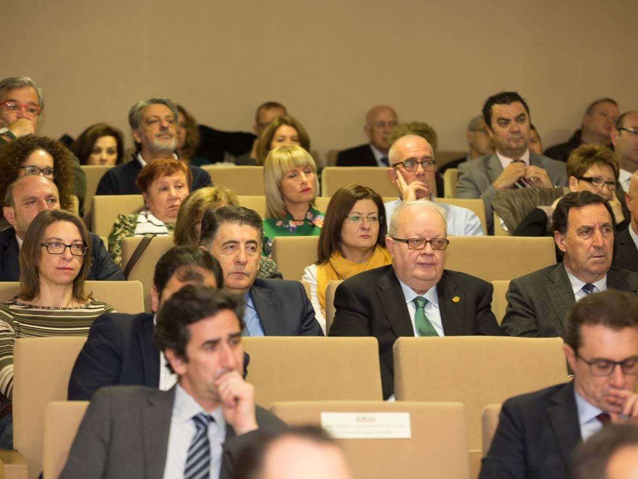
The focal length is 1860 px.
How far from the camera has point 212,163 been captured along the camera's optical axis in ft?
49.1

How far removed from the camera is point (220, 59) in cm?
1532

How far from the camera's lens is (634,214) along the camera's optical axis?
360 inches

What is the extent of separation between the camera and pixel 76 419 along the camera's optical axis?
4.76 metres

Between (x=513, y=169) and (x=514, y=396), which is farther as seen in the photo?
(x=513, y=169)

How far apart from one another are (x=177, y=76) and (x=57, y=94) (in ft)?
3.27

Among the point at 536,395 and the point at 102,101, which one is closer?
the point at 536,395

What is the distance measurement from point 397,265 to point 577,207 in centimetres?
84

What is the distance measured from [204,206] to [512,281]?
155cm

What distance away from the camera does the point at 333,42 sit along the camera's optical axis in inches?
612

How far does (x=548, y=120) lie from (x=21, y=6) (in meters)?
4.54

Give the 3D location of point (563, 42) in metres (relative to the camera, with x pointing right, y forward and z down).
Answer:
(2.08, 15.81, -1.67)

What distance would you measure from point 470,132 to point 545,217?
529 centimetres

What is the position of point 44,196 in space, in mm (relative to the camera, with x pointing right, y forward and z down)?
(-1259, 8503, -196)

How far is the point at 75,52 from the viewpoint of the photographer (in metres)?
14.9

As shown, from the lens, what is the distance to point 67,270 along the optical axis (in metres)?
7.04

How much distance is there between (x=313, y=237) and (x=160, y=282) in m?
3.30

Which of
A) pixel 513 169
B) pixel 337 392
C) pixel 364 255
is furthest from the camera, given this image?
pixel 513 169

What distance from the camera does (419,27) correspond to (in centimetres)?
1569

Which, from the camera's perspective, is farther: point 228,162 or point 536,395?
point 228,162

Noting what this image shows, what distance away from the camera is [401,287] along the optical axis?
7376mm

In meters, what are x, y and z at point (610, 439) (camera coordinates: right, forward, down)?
(0.48, 3.04, 0.33)

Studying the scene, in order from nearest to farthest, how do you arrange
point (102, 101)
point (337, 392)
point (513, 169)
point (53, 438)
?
point (53, 438)
point (337, 392)
point (513, 169)
point (102, 101)
